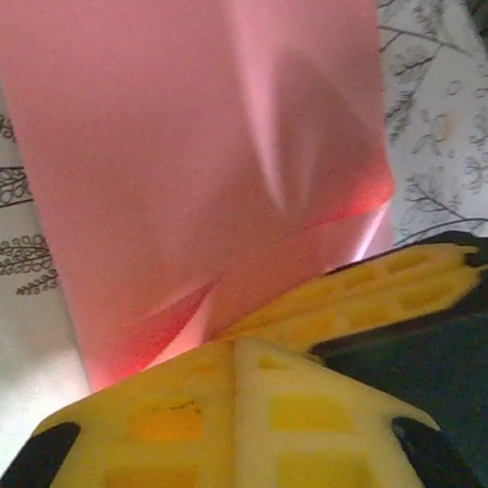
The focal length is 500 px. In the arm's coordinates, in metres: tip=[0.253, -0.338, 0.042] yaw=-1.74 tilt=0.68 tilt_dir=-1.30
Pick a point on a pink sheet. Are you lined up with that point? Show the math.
Pink sheet: at (179, 19)
Where the gripper would land if lowered straight down: (173, 319)
Offset right in the picture ≈ 0.003 m
Offset up in the picture ≈ 0.065 m
Picture right, in the arm's axes = (cos(yaw), sin(yaw)) = (cos(-1.74), sin(-1.74)) = (-0.168, -0.986)
Picture up, in the arm's axes = (-sin(yaw), cos(yaw)) = (0.986, -0.168)
Move = offset right · picture right + offset up · picture up = 0.003 · (-0.168, -0.986) + 0.065 · (0.986, -0.168) = (0.064, -0.014) m
Target = tip + move = (0.253, -0.338) + (0.064, -0.014) = (0.317, -0.352) m
Distance to move = √(0.064² + (-0.014)²) = 0.066 m
Lined up (within 0.02 m)? 0.066 ≥ 0.02, so no
